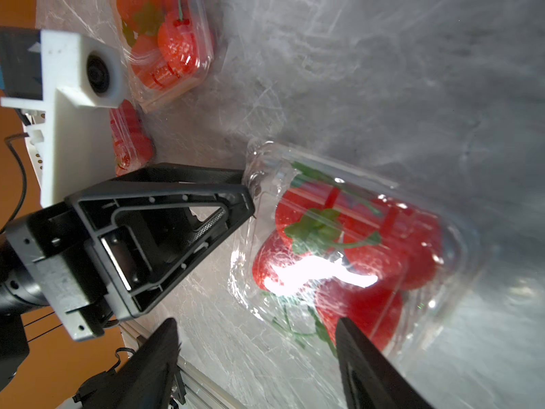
Q1. Compute the distance along the gripper's forward axis from the finger tips to the container located at column 165, row 34. Report lengths in cm. Tell me briefly.
A1. Looks like 12.2 cm.

Q2. The container located at column 165, row 34, left or right of the fingertips, and how much? Report lengths in cm. Tell me briefly.
A2. Maybe 6.4 cm left.

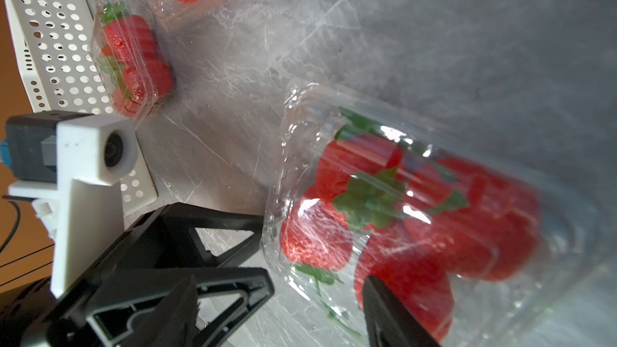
Q3. Compute the distance along the gripper's forward axis from the finger tips to the strawberry located at column 315, row 239. Report lengths in cm. Tell me briefly.
A3. Looks like 2.8 cm.

Q4. The strawberry-filled clamshell located at column 390, row 202, left or right of the fingertips, and how much? Report lengths in cm. Tell me briefly.
A4. Maybe 4.2 cm right.

